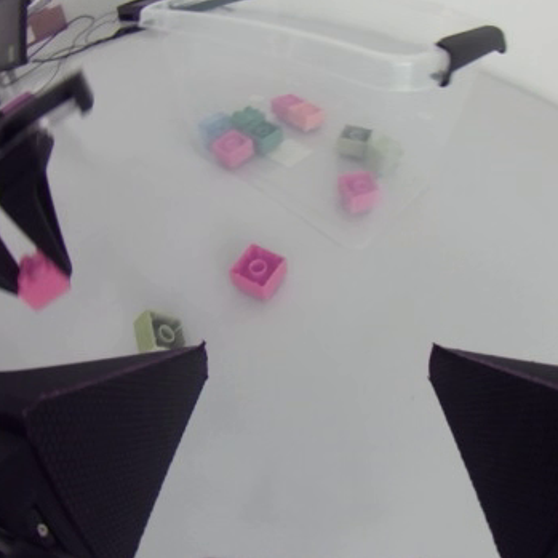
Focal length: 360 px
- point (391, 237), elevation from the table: 0.0 cm
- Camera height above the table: 23.8 cm
